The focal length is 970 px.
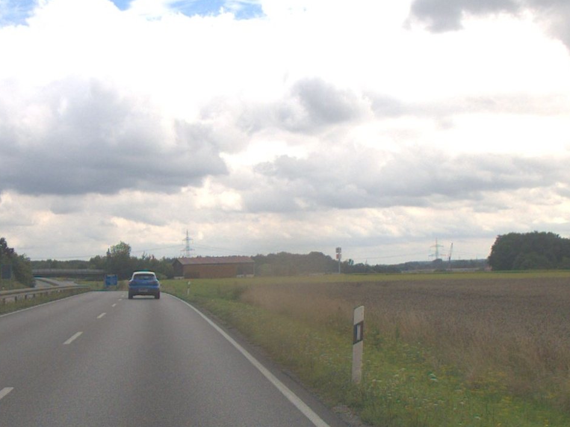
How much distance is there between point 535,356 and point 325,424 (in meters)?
6.63

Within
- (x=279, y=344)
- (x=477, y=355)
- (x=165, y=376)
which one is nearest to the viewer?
(x=165, y=376)

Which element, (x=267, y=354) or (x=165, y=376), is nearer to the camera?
(x=165, y=376)

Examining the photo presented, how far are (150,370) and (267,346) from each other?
5376mm

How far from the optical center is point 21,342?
2010 centimetres

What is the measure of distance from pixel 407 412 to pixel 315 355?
20.7 ft

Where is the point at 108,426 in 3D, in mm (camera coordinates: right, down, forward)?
(-1735, 2001, 9366)

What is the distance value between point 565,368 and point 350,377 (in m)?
4.42

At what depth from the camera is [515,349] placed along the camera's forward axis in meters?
16.8

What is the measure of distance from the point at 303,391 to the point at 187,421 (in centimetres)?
284

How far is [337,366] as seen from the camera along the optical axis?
13751 mm

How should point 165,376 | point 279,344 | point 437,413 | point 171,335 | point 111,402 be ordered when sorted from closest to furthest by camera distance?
point 437,413 → point 111,402 → point 165,376 → point 279,344 → point 171,335

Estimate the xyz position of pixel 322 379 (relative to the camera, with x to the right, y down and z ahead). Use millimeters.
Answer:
(512, 2152, 13200)

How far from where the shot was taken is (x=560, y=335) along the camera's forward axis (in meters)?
18.0

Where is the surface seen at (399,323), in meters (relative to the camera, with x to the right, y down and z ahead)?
(2.66, 2.44, 22.94)

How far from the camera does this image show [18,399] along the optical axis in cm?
1121

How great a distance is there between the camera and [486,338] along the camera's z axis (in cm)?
1842

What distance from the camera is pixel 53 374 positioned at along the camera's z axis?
13838mm

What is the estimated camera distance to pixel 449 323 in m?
22.0

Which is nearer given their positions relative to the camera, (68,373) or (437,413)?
(437,413)

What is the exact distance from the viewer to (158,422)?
956 cm

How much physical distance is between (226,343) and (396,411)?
34.1ft

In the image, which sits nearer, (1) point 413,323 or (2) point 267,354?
(2) point 267,354
